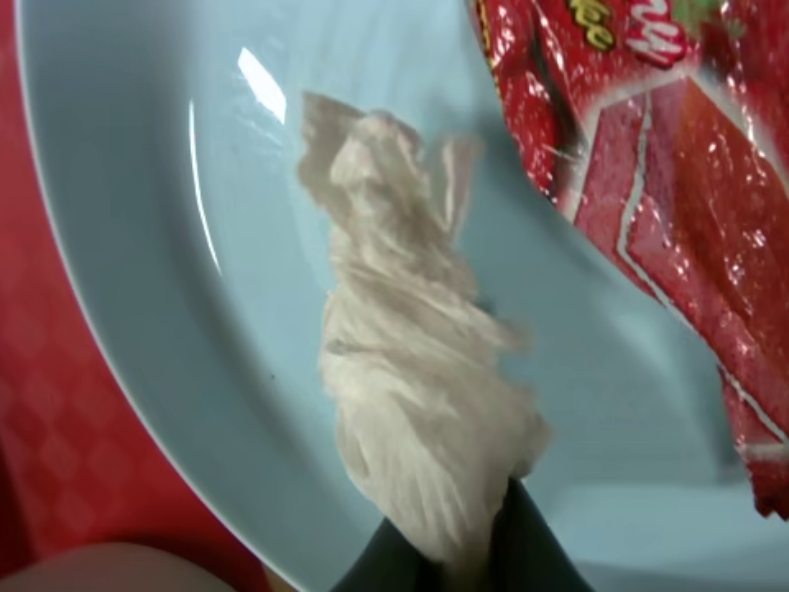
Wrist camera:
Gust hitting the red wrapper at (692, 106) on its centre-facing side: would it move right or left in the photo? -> right
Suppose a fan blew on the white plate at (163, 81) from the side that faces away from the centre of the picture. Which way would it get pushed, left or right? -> right
